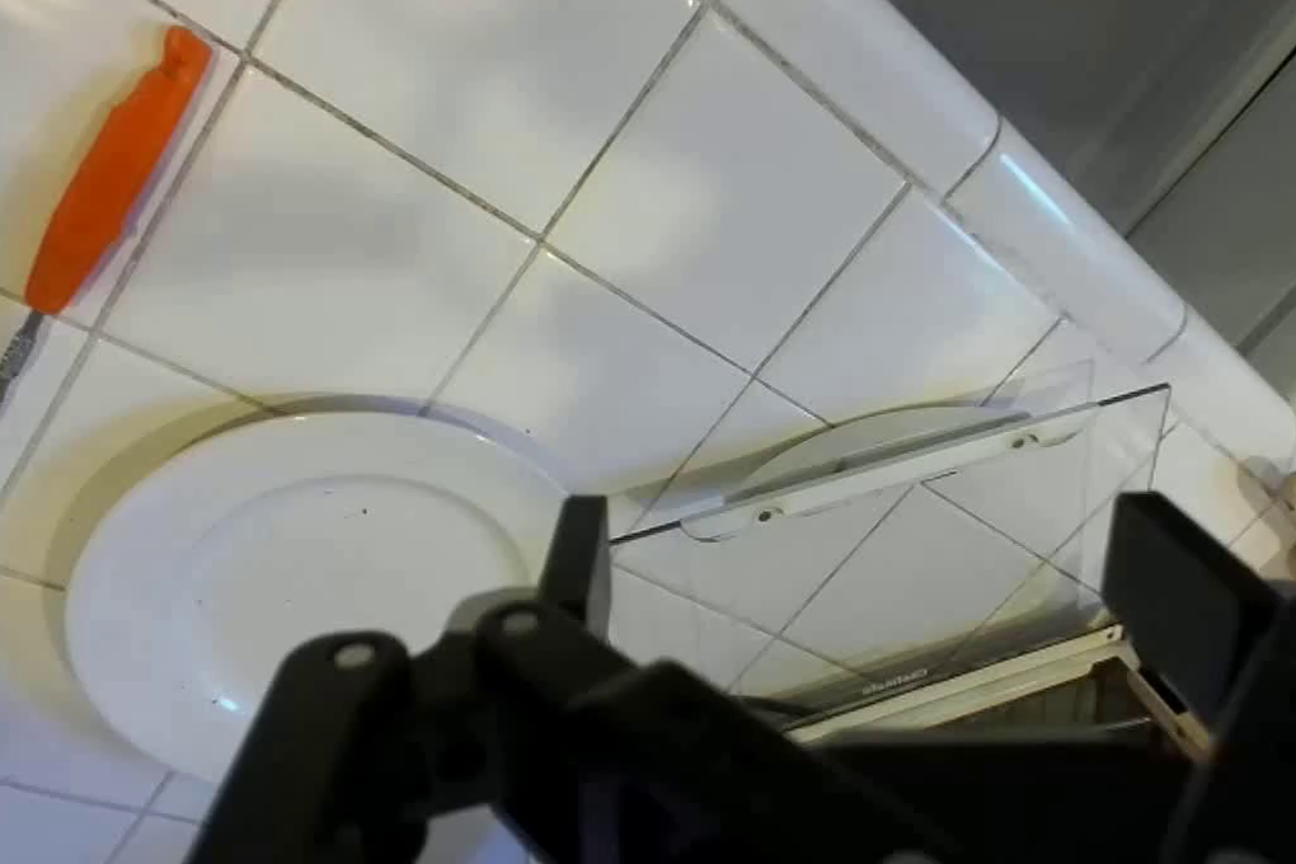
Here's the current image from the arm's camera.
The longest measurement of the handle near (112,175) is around 10.4 cm.
